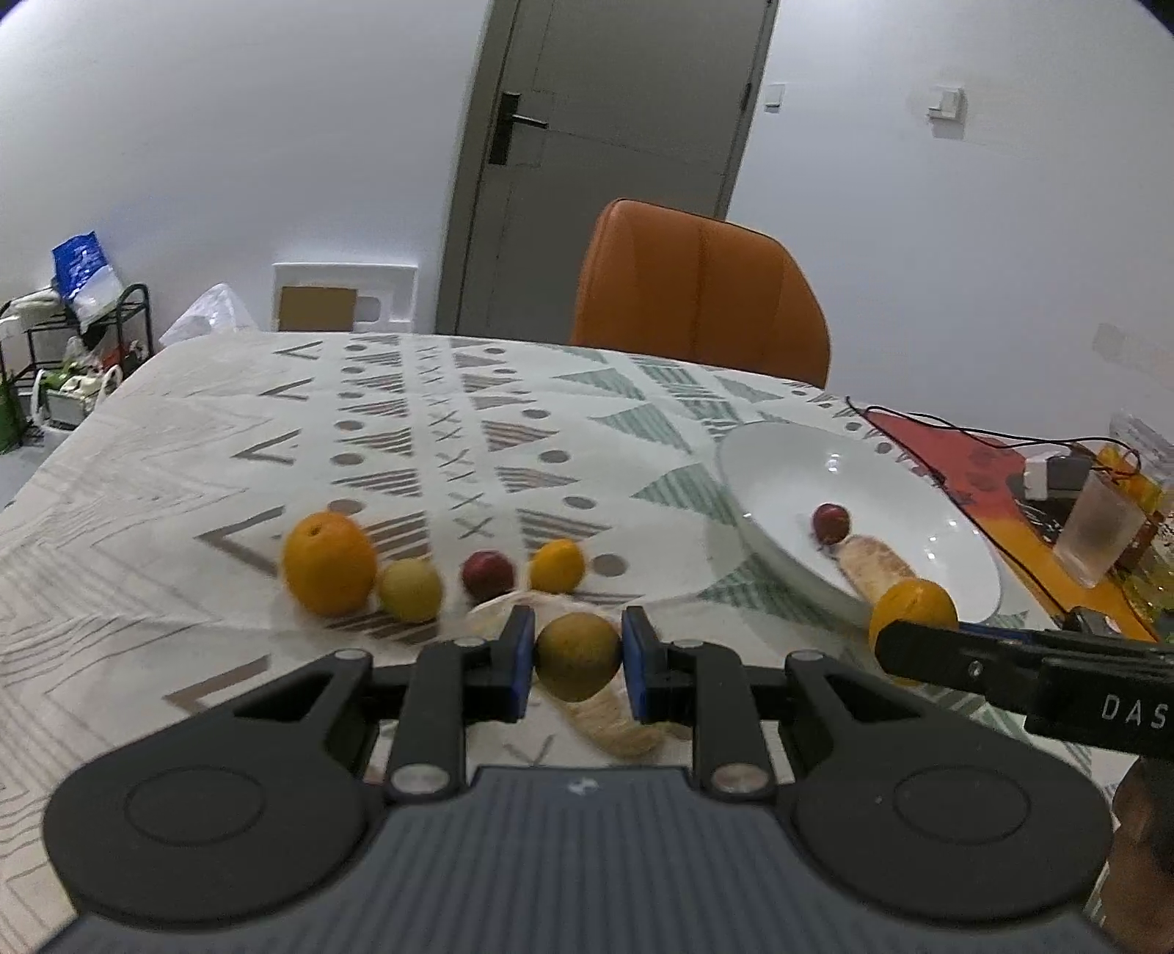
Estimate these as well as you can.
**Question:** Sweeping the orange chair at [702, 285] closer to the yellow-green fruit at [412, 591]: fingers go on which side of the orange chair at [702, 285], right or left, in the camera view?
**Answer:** Right.

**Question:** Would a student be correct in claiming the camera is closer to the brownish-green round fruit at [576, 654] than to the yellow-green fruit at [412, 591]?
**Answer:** Yes.

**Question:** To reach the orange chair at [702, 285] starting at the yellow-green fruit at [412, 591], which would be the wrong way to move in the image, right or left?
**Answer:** Left.

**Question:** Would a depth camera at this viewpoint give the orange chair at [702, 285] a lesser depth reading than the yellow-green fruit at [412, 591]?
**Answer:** No.

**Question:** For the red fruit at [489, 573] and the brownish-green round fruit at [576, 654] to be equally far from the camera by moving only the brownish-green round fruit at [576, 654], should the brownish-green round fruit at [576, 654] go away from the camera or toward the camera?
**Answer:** Away from the camera.

